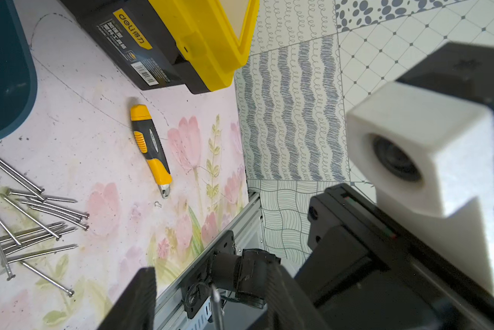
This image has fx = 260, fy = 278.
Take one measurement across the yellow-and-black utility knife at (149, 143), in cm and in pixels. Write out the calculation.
Actual size ≈ 15.4 cm
Opposite edges: (134, 106), (169, 194)
Size in pixels = √((169 - 134)² + (194 - 106)²) = 95 px
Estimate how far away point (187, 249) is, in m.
0.485
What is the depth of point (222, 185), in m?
0.614
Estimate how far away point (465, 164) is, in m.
0.069
